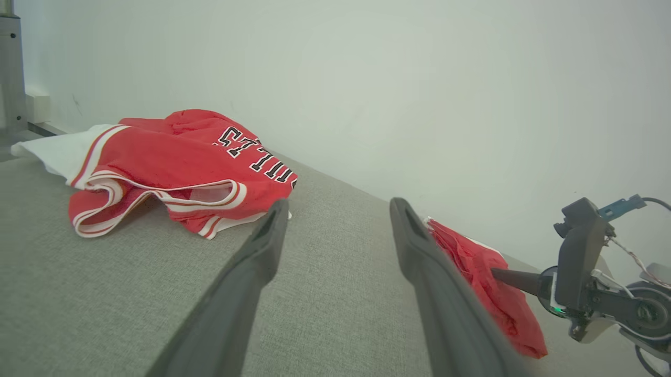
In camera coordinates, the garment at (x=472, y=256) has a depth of 359 mm.
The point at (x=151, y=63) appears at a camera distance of 669 mm.
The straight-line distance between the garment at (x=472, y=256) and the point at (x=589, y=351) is 246 mm.
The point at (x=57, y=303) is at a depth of 178 mm.
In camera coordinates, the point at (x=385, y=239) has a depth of 393 mm.
